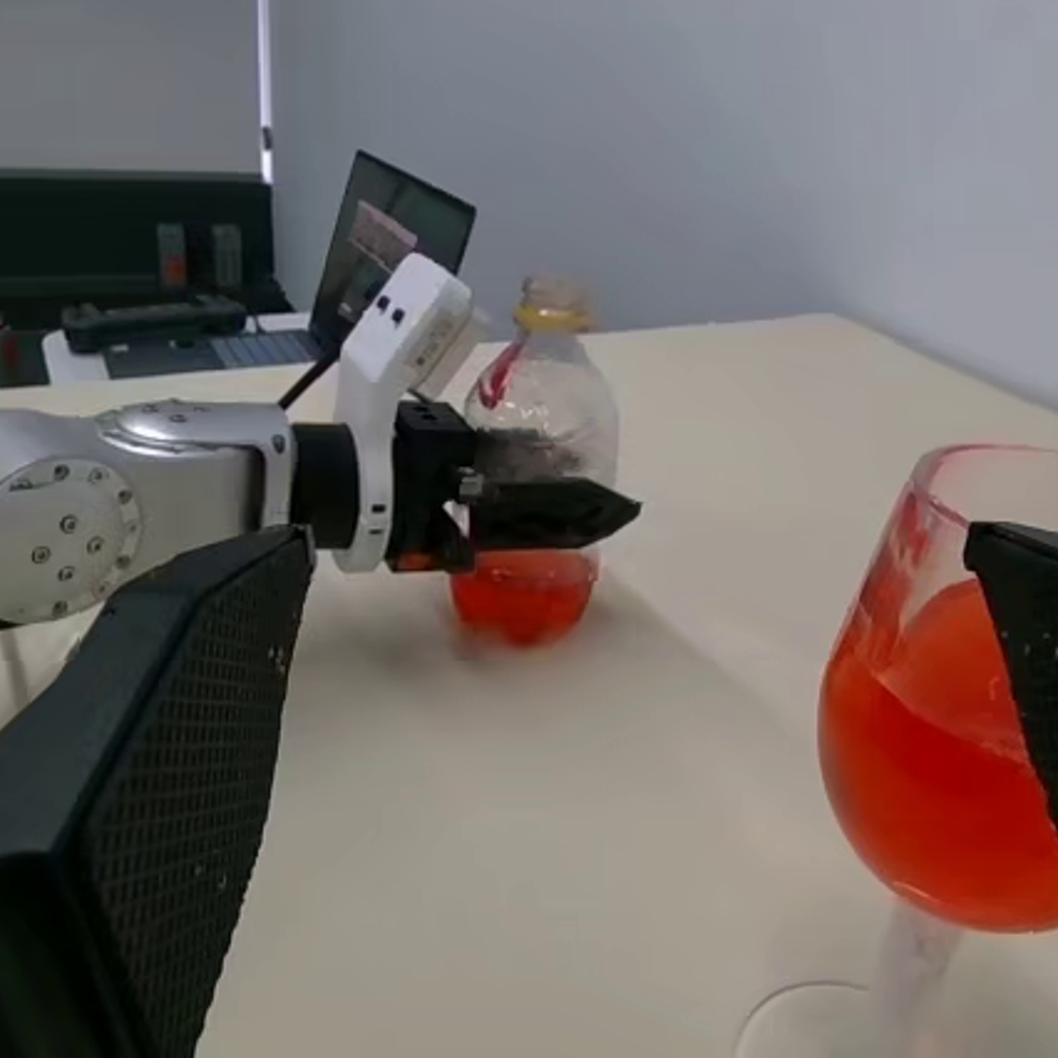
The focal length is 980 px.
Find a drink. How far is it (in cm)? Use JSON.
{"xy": [525, 599], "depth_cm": 38.8}
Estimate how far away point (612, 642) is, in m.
0.411
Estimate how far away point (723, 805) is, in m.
0.332
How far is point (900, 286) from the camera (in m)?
0.817
